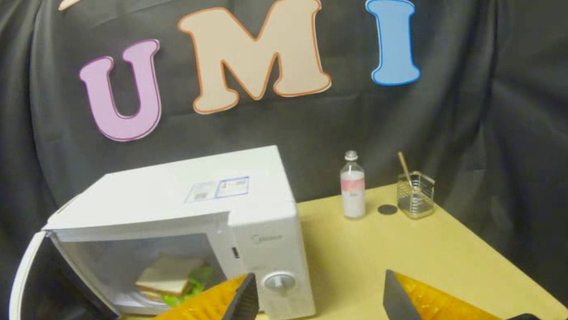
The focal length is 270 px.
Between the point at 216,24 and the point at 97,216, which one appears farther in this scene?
the point at 216,24

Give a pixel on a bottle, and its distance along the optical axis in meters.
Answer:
[352, 186], 0.593 meters

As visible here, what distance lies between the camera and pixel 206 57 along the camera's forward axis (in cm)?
57.9

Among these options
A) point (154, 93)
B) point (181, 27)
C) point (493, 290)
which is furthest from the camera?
point (154, 93)

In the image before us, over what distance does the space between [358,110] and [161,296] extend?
659mm

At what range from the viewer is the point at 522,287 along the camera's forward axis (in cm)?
26.2

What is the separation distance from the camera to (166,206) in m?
0.320

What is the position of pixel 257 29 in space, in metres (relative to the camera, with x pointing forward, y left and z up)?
(0.562, 0.074, 0.358)

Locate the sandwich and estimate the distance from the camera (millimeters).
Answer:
(167, 277), 372 millimeters

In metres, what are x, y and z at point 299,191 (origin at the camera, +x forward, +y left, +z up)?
(0.742, -0.045, -0.103)

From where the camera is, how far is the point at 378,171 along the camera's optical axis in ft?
2.420

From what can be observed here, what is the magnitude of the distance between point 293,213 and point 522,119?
0.806 m

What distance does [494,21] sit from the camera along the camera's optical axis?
0.536 meters

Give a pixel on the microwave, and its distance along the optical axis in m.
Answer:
(187, 208), 0.308 m

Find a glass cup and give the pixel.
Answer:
[415,193]

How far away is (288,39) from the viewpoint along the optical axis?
1.894 ft

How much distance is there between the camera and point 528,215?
567 millimetres

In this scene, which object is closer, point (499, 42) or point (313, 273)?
point (313, 273)

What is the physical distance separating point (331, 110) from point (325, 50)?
0.177 meters

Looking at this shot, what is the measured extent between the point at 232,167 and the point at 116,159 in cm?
47.4

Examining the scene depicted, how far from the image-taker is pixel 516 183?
61.7 centimetres
